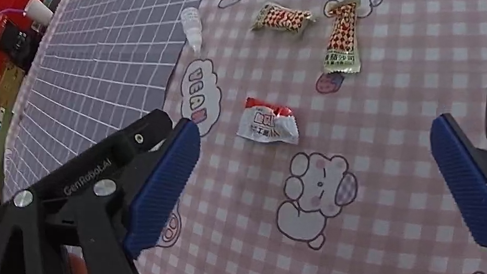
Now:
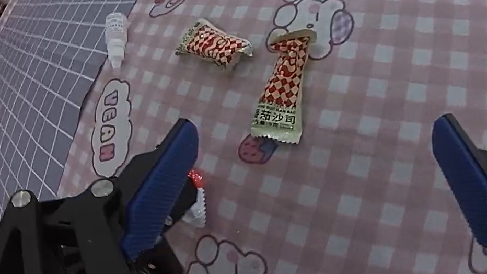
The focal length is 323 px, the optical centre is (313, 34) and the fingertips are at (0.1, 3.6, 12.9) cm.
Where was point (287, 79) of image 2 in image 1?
[345, 31]
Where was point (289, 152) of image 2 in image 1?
[353, 80]
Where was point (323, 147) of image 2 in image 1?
[376, 73]
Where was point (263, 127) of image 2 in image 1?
[333, 66]
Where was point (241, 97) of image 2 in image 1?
[311, 51]
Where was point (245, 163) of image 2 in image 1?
[322, 94]
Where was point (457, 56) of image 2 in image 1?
[457, 3]
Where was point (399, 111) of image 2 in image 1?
[423, 43]
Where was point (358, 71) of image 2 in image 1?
[392, 21]
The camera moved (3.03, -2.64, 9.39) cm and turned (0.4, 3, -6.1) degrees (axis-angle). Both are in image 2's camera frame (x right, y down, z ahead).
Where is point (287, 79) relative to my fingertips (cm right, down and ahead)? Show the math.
Same point in image 1: (345, 31)
Lens distortion: small
Corrected for the turn = (345, 31) rotated by (-0.4, -3, 6.1) degrees = (328, 36)
Parallax in y = 36 - 79 = -43 px
Pixels from centre = 36 - 34 = 2 px
Depth = (focal length * move down - pixels from centre * move ahead) / parallax = (323 * (-2.64) - 2 * 9.39) / (-43) = (-852.72 - 18.78) / (-43) = -871.5 / (-43) = 20.3 cm
Right of the camera = (x - centre x) * depth / focal length = (287 - 313) * 20.3 / 323 = -1.6 cm
Down from the camera = (y - centre y) * depth / focal length = (79 - 34) * 20.3 / 323 = 2.8 cm
Offset = (right, down, depth) - fingertips = (-1.6, 2.8, 20.3) - (0.1, 3.6, 12.9) = (-1.7, -0.8, 7.4) cm
If I closed now, would that point be between the fingertips? no
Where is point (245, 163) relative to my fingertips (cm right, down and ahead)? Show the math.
Same point in image 1: (322, 94)
Lens distortion: too large to triangulate
Depth ≈ 18.8 cm
Right of the camera ≈ -4.3 cm
Down from the camera ≈ 8.2 cm
Offset = (right, down, depth) - fingertips = (-4.3, 8.2, 18.8) - (0.1, 3.6, 12.9) = (-4.4, 4.6, 5.9) cm
If I closed now, would that point be between the fingertips? no
